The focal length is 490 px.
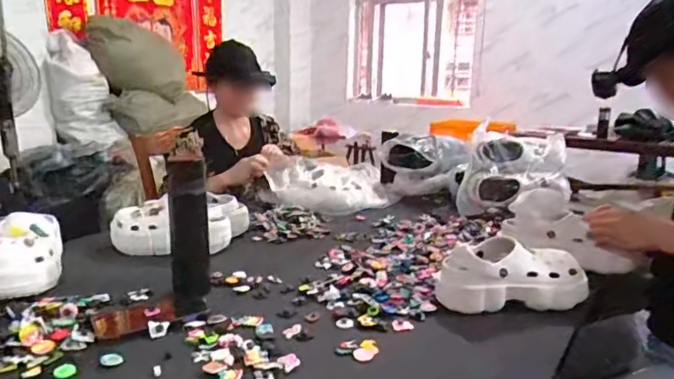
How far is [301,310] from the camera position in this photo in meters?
0.788

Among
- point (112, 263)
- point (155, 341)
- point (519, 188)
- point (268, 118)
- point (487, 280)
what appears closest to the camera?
point (155, 341)

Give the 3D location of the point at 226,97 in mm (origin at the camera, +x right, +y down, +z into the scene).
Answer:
(-326, -274, 1462)

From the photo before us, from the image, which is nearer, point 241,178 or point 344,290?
point 344,290

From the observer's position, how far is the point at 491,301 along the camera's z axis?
789 mm

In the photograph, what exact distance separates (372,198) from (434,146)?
25.7cm

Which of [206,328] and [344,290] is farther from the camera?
[344,290]

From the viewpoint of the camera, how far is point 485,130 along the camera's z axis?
4.317 ft

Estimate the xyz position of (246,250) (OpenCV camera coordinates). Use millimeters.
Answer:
(-201, 136, 1090)

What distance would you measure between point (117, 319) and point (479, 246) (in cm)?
60.4

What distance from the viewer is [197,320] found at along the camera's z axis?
2.435 ft

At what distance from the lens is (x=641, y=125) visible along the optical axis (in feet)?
7.897

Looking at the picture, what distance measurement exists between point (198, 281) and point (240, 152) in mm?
911

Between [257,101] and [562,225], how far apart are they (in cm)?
100.1

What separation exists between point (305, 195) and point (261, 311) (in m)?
0.607

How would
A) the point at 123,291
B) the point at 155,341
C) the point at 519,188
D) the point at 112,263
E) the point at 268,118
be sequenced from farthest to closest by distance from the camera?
the point at 268,118, the point at 519,188, the point at 112,263, the point at 123,291, the point at 155,341

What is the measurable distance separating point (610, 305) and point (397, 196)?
2.108ft

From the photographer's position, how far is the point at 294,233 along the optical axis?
116.0 centimetres

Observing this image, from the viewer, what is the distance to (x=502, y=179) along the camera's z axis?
129.1 cm

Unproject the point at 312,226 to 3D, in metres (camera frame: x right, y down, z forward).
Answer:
(-0.061, 0.091, 1.226)

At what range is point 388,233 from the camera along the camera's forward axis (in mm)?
1187

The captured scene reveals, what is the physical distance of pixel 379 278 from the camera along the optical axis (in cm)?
90.6
